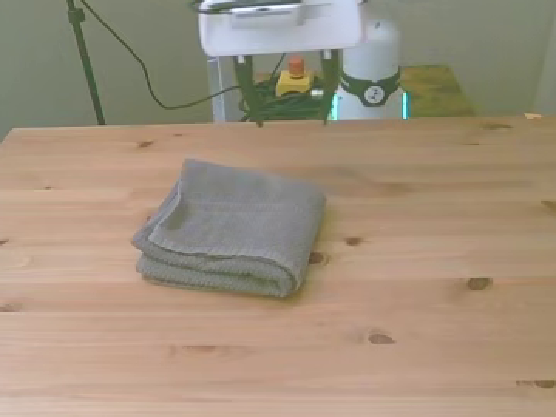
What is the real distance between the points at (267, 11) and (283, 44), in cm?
4.1
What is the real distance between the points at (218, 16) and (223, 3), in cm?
1.9
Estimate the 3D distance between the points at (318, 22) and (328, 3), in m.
0.02
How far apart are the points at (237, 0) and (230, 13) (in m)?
0.02
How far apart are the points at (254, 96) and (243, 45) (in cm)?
7.4
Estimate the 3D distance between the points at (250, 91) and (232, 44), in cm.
6.6
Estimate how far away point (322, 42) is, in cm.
70.8
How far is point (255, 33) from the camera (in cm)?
72.4
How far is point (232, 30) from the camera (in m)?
0.73
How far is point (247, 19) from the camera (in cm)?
72.0
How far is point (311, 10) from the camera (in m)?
0.70
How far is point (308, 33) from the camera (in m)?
0.71
